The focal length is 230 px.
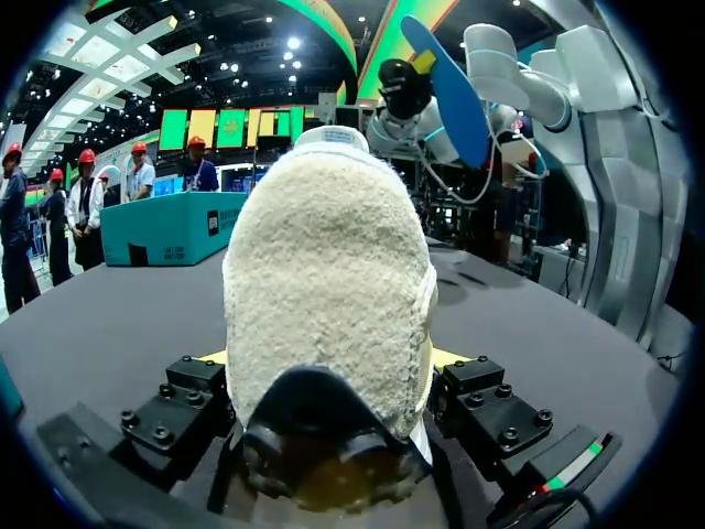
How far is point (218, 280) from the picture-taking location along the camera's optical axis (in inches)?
12.29

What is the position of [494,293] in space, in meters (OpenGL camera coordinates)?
(0.211, -0.044, -0.276)

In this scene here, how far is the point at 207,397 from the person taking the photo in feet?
0.193

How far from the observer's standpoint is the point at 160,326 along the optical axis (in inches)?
6.88

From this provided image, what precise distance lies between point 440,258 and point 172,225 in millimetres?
546

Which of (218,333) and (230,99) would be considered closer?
(218,333)

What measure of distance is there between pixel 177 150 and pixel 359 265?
583.8 cm

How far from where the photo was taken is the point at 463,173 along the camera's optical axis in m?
2.422

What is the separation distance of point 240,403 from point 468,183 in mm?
3014

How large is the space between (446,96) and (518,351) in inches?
13.03

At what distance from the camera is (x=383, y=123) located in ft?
1.431

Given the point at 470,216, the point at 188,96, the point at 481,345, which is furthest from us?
the point at 188,96

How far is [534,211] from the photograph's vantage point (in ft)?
5.206

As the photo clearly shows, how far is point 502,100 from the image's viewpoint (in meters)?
0.312

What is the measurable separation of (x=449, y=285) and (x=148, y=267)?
1.839 feet

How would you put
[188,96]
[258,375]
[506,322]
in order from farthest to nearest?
[188,96], [506,322], [258,375]

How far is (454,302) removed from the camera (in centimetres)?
25.5

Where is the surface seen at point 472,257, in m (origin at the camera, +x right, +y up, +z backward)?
(0.300, 0.012, -0.487)

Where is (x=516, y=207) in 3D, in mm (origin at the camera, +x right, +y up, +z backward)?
(1789, 567, -1886)

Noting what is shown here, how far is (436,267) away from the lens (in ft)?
1.312

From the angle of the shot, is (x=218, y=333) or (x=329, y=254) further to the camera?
(x=218, y=333)

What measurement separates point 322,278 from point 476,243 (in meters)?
3.157

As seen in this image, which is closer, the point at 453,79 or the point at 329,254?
the point at 329,254
